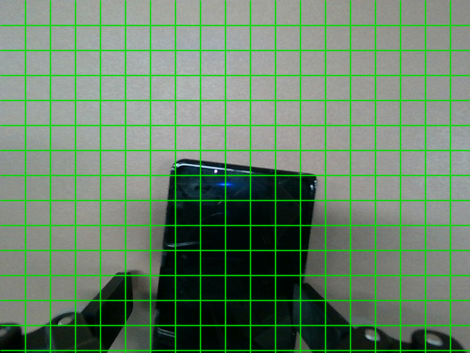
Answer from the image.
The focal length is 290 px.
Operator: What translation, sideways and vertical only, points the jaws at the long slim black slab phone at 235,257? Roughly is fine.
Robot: 10 mm to the right, then 25 mm up
